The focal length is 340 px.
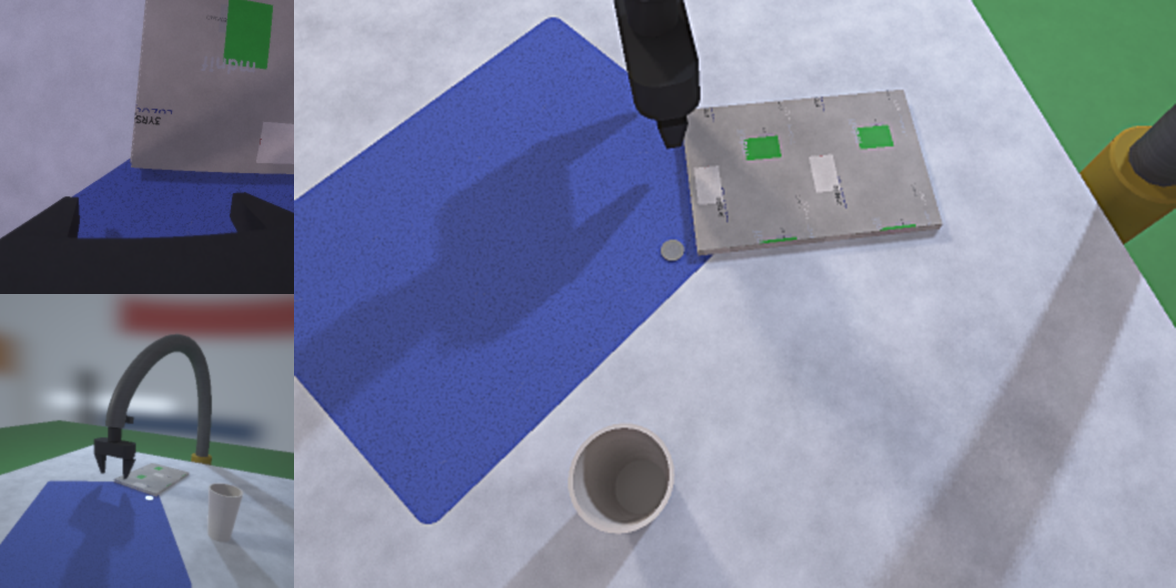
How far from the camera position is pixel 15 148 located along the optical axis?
0.18 metres

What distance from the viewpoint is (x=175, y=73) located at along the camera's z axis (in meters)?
0.17

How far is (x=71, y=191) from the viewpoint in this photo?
0.19m

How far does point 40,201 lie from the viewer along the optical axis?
0.626 feet

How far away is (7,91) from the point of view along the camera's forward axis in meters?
0.17

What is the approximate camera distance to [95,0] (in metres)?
0.16

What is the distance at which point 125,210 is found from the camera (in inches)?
7.78

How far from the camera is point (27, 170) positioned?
0.18m

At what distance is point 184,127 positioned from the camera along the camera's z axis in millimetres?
177
